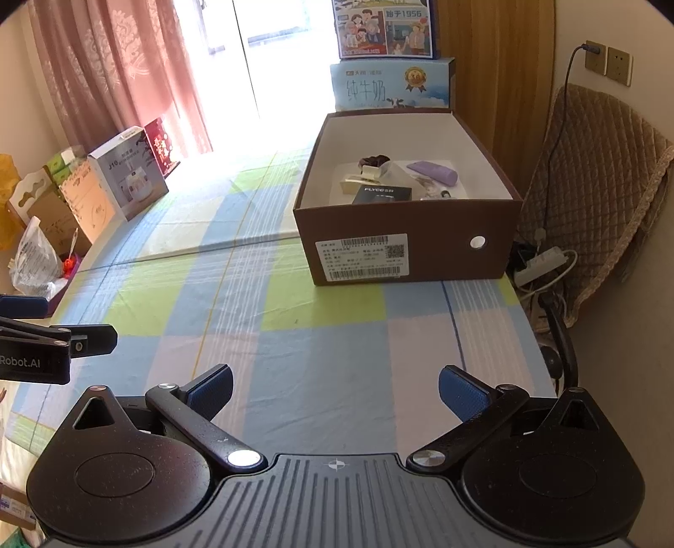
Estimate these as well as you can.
> Please identify which of the spot at pixel x=451, y=98 and the spot at pixel x=468, y=438 is nearest the camera.
Options: the spot at pixel x=451, y=98 | the spot at pixel x=468, y=438
the spot at pixel x=468, y=438
> Straight-line distance, the spot at pixel x=468, y=438 to the spot at pixel x=289, y=118?
Options: 19995 mm | 9316 mm | 2023 mm | 4341 mm
2023 mm
> Quick one: depth of the spot at pixel x=220, y=228?
Options: 1149 mm | 532 mm
532 mm
> Quick one: the spot at pixel x=423, y=299 nearer the lens than the spot at pixel x=289, y=118?
Options: No | Yes
Yes
> What depth does the camera see the spot at pixel x=98, y=166 at?
Options: 300 mm | 518 mm
518 mm
> Estimate, in the real 3D scene, the distance from the spot at pixel x=98, y=166 to the spot at pixel x=451, y=98.
Options: 3299 mm | 1608 mm | 784 mm
784 mm
